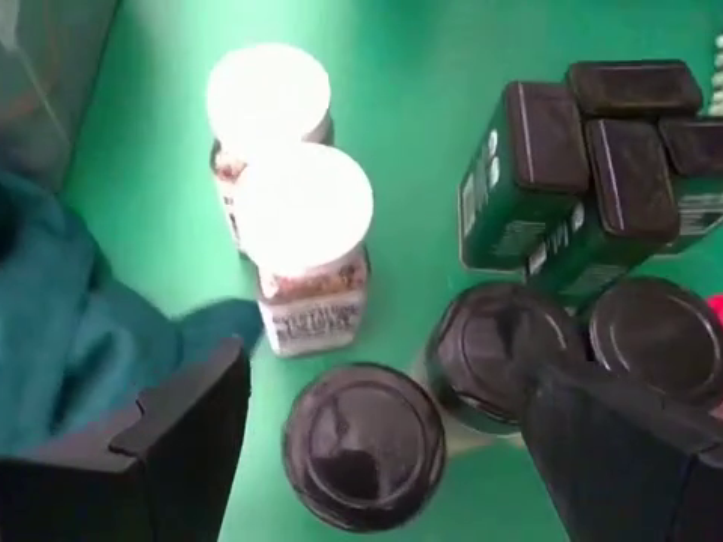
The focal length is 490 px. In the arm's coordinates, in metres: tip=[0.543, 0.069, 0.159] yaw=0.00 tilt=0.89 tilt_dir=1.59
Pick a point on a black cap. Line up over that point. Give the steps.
Black cap: pixel (363, 444)
Where the gripper would land: (372, 398)
Gap right in the picture ≈ -0.002 m
Gap up in the picture ≈ -0.012 m
Picture right, in the arm's axes = (cos(yaw), sin(yaw)) = (cos(0.00), sin(0.00)) = (1.000, 0.000)
Picture up, in the arm's axes = (-sin(yaw), cos(yaw)) = (0.000, 1.000)
Move = gap right × picture right + gap up × picture up = -0.002 × (1.000, 0.000) + (-0.012) × (0.000, 1.000) = (-0.002, -0.012) m
Goal = tip + move = (0.543, 0.069) + (-0.002, -0.012) = (0.541, 0.057) m
Length of the move = √((-0.002)² + (-0.012)²) = 0.012 m
Lined up already (within 0.02 m)? 0.012 < 0.02, so yes
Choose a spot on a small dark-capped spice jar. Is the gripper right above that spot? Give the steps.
Small dark-capped spice jar: pixel (503, 331)
Where the gripper would land: (372, 398)
Gap right in the picture ≈ 0.040 m
Gap up in the picture ≈ 0.020 m
Picture right, in the arm's axes = (cos(yaw), sin(yaw)) = (cos(0.00), sin(0.00)) = (1.000, 0.000)
Picture up, in the arm's axes = (-sin(yaw), cos(yaw)) = (0.000, 1.000)
Move = gap right × picture right + gap up × picture up = 0.040 × (1.000, 0.000) + 0.020 × (0.000, 1.000) = (0.040, 0.020) m
Goal = tip + move = (0.543, 0.069) + (0.040, 0.020) = (0.583, 0.089) m
Length of the move = √(0.040² + 0.020²) = 0.045 m
Lined up (within 0.02 m)? 0.045 ≥ 0.02, so no
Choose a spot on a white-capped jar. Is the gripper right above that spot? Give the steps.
White-capped jar: pixel (303, 202)
Where the gripper would land: (372, 398)
Gap right in the picture ≈ -0.020 m
Gap up in the picture ≈ 0.061 m
Picture right, in the arm's axes = (cos(yaw), sin(yaw)) = (cos(0.00), sin(0.00)) = (1.000, 0.000)
Picture up, in the arm's axes = (-sin(yaw), cos(yaw)) = (0.000, 1.000)
Move = gap right × picture right + gap up × picture up = -0.020 × (1.000, 0.000) + 0.061 × (0.000, 1.000) = (-0.020, 0.061) m
Goal = tip + move = (0.543, 0.069) + (-0.020, 0.061) = (0.523, 0.130) m
Length of the move = √((-0.020)² + 0.061²) = 0.064 m
Lined up (within 0.02 m)? 0.064 ≥ 0.02, so no
